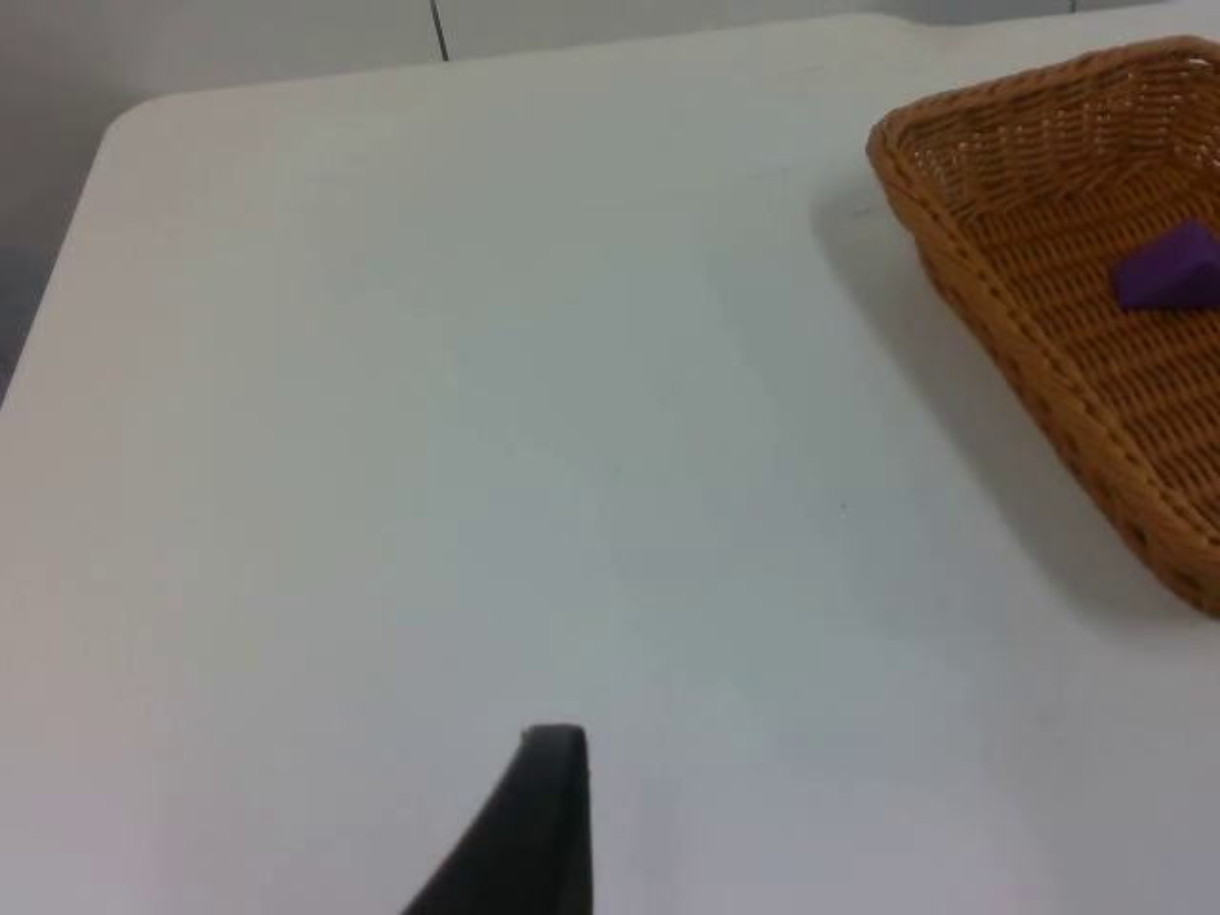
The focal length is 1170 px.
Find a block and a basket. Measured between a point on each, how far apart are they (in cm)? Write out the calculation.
Block: at (1171, 273), depth ~ 52.4 cm
Basket: at (990, 288), depth ~ 48.6 cm
Offset across the image ~ 9.3 cm
Depth offset = 52.4 - 48.6 = 3.8 cm
Total distance = sqrt(offset across the image**2 + depth offset**2) = sqrt(9.3**2 + 3.8**2) = 10.0 cm
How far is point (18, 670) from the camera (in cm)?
46.6
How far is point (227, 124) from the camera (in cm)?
72.1
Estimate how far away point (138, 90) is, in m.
0.749
